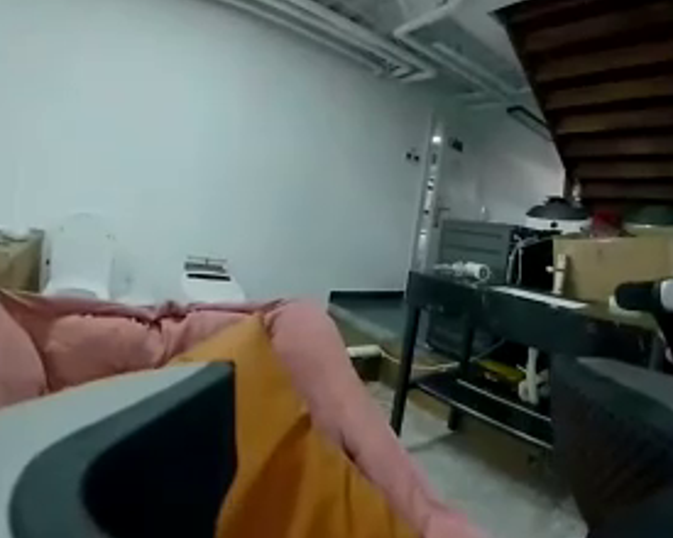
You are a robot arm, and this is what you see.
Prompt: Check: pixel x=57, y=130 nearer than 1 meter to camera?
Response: no

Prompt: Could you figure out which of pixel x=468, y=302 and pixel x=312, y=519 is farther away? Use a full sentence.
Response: Of the two, pixel x=468, y=302 and pixel x=312, y=519, the farther is pixel x=468, y=302.

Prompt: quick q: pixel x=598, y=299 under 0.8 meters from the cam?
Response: no

